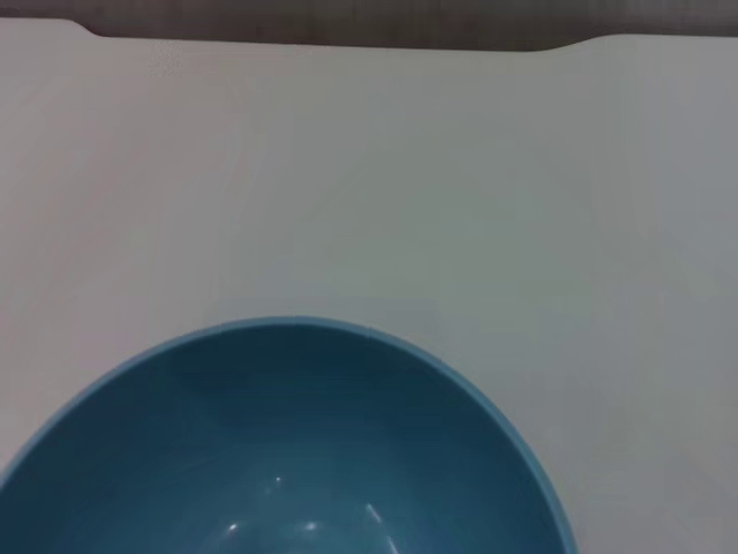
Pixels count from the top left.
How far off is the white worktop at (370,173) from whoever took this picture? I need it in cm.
Approximately 39 centimetres.
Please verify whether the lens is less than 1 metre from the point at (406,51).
Yes.
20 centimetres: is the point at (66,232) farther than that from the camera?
Yes.
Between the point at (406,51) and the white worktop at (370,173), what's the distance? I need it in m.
Approximately 0.13 metres.
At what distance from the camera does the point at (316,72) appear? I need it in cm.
Approximately 47 centimetres.
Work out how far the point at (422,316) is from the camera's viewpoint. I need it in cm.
Approximately 31 centimetres.
